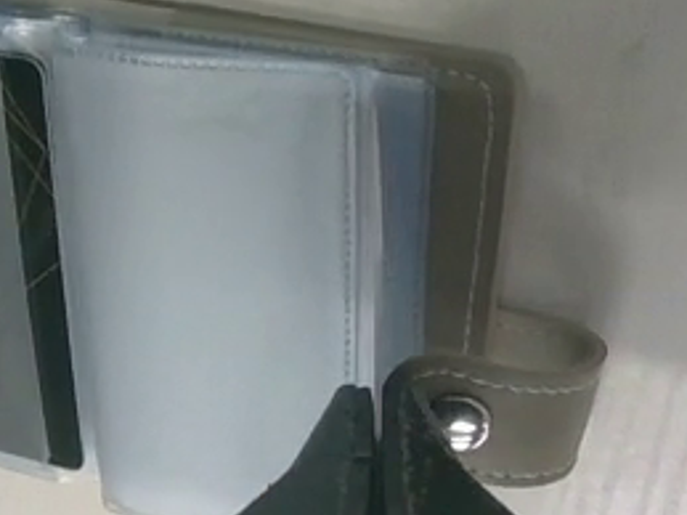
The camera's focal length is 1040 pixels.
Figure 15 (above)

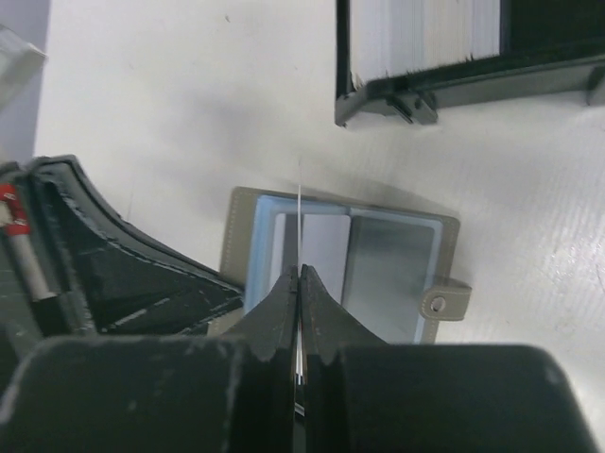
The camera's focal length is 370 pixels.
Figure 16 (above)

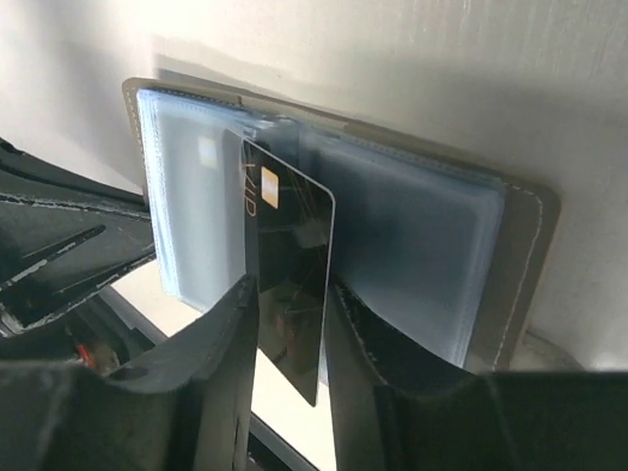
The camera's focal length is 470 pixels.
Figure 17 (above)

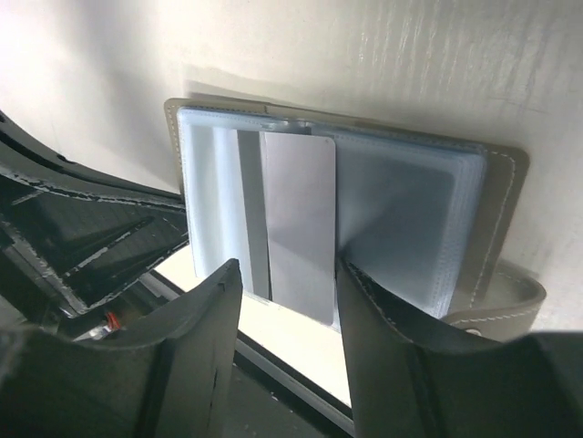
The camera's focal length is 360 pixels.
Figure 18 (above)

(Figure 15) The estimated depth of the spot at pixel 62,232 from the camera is 18.7 cm.
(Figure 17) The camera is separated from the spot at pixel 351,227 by 14.3 cm.
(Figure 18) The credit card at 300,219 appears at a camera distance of 16.1 cm.
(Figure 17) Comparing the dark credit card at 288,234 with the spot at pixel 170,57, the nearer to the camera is the dark credit card at 288,234.
